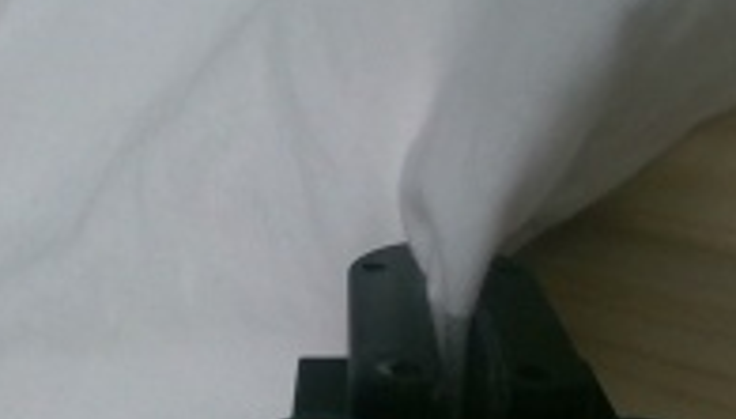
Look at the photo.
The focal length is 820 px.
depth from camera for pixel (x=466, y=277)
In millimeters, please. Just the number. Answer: 91
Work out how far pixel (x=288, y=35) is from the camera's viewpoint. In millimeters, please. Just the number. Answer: 123
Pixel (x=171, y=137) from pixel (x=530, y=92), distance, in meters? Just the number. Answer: 0.070
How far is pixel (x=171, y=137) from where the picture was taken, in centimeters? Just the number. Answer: 13.6
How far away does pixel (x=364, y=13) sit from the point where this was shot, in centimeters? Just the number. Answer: 11.3
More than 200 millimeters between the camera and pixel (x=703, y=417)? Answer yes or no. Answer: no
